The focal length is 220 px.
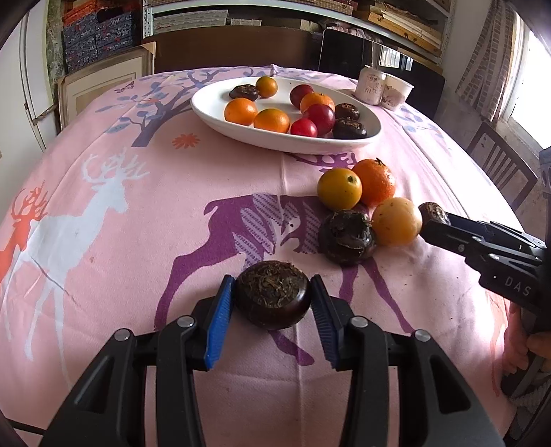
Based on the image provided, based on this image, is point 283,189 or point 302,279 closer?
point 302,279

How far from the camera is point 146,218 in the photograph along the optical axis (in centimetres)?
15.0

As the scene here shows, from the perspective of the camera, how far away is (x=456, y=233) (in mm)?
119

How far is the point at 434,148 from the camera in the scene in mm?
319

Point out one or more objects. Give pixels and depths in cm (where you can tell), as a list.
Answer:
- white oval plate [217, 116]
- dark water chestnut [272, 298]
- tangerine [375, 182]: 16.9 cm
- pale orange fruit [396, 221]: 14.0 cm
- pink deer-print cloth [132, 242]: 13.6 cm
- small yellow-orange fruit [339, 188]: 15.7 cm

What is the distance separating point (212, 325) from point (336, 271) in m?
0.10

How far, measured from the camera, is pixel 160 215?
0.15 m

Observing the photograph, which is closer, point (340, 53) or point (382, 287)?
point (382, 287)

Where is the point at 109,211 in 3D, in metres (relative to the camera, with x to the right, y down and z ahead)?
(-0.143, -0.011, 0.148)

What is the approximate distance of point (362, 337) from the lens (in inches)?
2.58

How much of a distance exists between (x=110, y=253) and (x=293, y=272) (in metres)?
0.13

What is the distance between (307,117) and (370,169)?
0.334 ft

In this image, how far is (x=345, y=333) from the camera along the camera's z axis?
71 mm

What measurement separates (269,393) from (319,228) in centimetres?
12.2

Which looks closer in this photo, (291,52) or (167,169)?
(167,169)

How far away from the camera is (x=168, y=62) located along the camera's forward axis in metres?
0.78

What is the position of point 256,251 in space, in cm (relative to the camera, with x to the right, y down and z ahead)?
(-1.3, 1.9, 14.7)

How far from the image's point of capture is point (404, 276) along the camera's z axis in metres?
0.15
